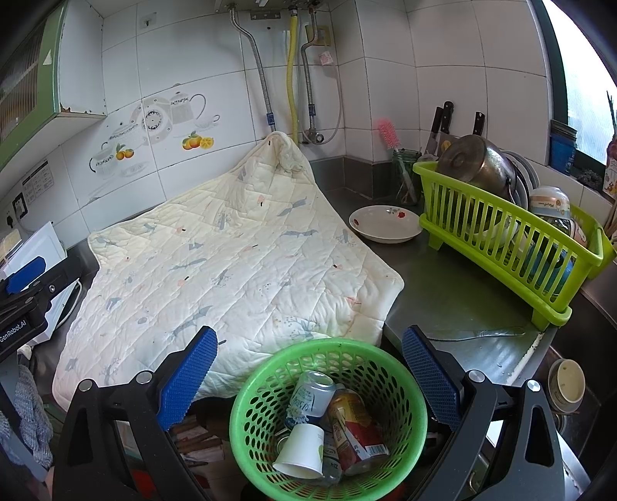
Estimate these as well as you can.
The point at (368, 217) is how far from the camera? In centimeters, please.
approximately 60.0 centimeters

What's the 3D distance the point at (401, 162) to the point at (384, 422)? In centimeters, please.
approximately 68.5 centimeters

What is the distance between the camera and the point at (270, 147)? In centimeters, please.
approximately 57.0 centimeters

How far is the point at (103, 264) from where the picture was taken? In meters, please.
approximately 0.585 meters

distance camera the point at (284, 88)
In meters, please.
approximately 0.607 meters

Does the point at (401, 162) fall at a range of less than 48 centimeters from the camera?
no

